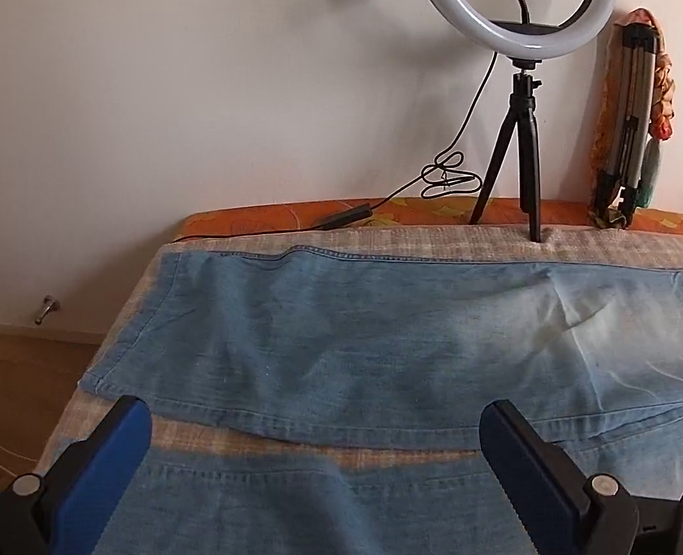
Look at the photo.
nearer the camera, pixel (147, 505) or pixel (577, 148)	Pixel (147, 505)
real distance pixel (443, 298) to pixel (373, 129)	267 mm
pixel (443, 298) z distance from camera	400 mm
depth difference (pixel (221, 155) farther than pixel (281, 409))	252 mm
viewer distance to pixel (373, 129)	529 mm
